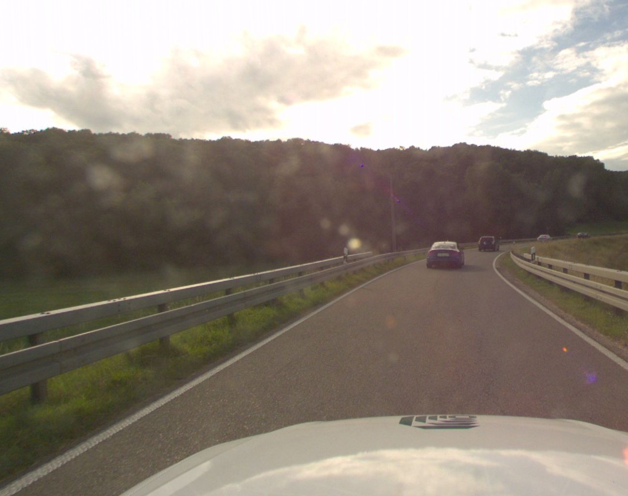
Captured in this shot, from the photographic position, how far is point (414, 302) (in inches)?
466

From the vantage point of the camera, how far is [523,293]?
12.8 m

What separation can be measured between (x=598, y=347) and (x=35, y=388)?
6612 millimetres

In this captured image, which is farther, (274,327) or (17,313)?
(17,313)

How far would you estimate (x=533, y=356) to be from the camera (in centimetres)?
603

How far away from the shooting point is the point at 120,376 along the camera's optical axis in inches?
259

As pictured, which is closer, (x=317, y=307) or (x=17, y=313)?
(x=317, y=307)

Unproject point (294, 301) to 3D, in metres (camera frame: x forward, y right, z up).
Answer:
(12.46, -0.35, -1.32)

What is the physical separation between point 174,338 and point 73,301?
196 ft

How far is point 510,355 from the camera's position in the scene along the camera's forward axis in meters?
6.08

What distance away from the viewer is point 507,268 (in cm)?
2328

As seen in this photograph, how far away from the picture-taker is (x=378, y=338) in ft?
26.0

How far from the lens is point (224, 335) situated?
845 centimetres

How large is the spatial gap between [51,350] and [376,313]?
6.52 m

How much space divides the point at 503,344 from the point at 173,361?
4.67 m

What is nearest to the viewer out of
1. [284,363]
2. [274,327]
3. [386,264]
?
[284,363]

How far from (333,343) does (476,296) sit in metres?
6.14

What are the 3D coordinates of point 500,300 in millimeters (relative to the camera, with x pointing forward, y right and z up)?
(11451, 4813, -1365)

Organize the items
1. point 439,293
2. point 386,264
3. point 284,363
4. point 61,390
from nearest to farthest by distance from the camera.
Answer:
1. point 61,390
2. point 284,363
3. point 439,293
4. point 386,264

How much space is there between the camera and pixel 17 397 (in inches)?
181

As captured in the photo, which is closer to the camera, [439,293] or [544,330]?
[544,330]

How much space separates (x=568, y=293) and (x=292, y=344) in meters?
7.30

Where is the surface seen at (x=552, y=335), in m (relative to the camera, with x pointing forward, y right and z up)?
(7.13, 3.93, -1.46)
